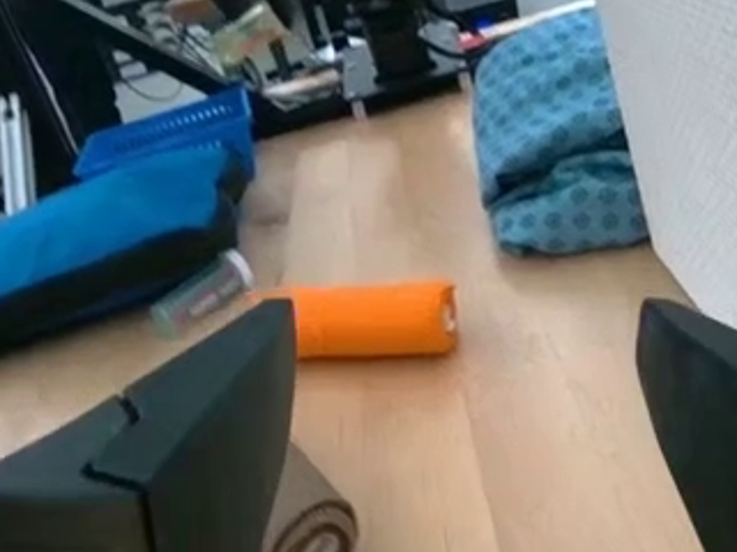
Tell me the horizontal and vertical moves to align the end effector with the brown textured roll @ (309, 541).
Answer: left by 4.5 centimetres; down by 14.7 centimetres
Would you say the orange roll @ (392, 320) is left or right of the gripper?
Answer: left
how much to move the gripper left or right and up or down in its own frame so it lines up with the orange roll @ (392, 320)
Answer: left by 1.8 centimetres; down by 12.7 centimetres
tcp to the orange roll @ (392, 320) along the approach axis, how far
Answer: 22.9 centimetres
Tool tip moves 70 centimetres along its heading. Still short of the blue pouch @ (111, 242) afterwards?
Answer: nope
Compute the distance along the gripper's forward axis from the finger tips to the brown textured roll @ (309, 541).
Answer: 10.7 centimetres
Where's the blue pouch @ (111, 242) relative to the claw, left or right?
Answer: left
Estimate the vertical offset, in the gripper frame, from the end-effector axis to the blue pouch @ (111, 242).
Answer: down by 13.1 centimetres
